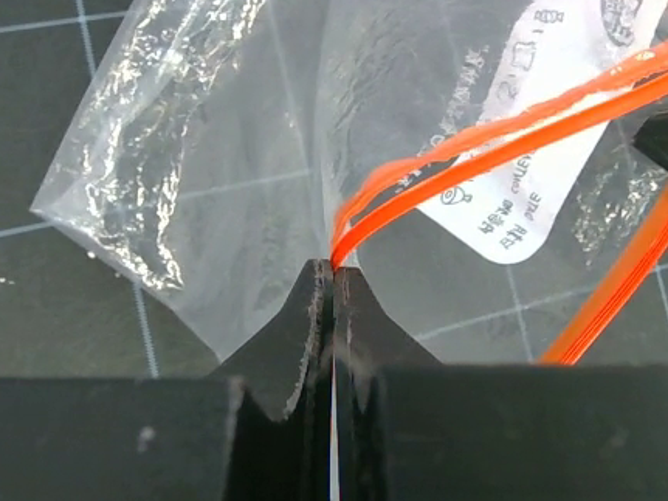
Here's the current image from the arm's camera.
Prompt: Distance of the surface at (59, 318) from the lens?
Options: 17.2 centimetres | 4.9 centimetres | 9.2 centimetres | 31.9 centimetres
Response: 31.9 centimetres

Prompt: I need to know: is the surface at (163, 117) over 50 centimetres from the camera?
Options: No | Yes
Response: No

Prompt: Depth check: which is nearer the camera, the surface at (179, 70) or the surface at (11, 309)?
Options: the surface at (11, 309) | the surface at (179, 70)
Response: the surface at (179, 70)

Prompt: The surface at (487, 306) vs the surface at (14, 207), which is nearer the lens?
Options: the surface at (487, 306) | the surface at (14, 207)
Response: the surface at (14, 207)

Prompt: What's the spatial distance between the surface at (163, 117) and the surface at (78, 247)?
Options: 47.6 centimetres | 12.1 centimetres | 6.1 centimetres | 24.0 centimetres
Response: 12.1 centimetres

